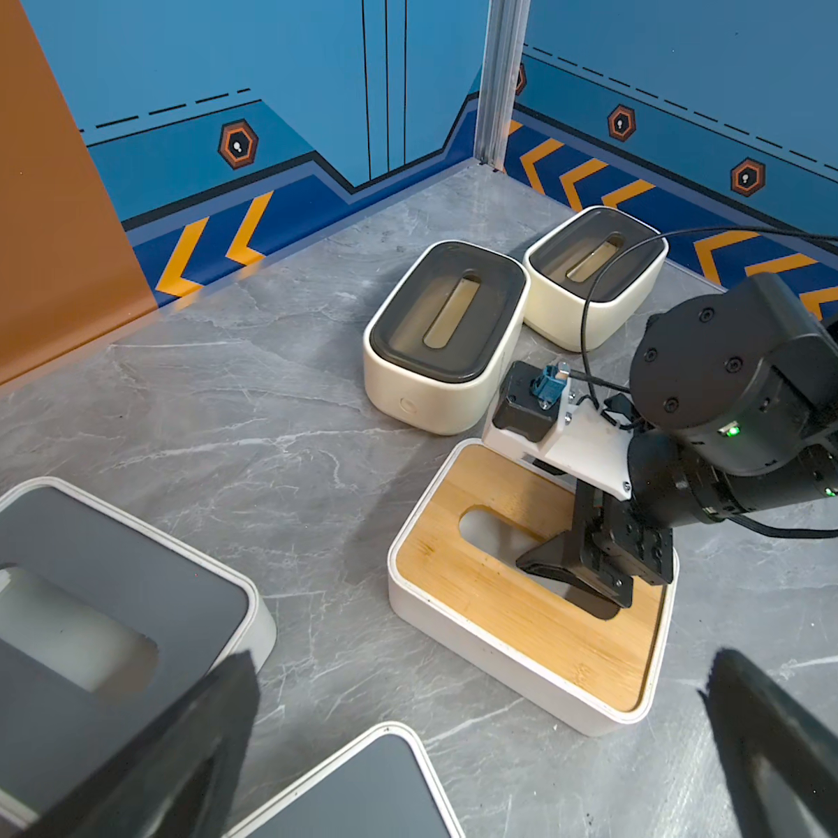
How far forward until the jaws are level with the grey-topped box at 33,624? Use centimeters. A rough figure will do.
~12 cm

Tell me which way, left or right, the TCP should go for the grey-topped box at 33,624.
Left

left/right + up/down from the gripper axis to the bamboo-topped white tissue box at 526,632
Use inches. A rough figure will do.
1 in to the right and 6 in down

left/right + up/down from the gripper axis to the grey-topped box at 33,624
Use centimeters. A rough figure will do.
25 cm to the left and 12 cm down

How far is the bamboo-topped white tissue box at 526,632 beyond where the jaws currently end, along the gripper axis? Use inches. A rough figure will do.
~5 in

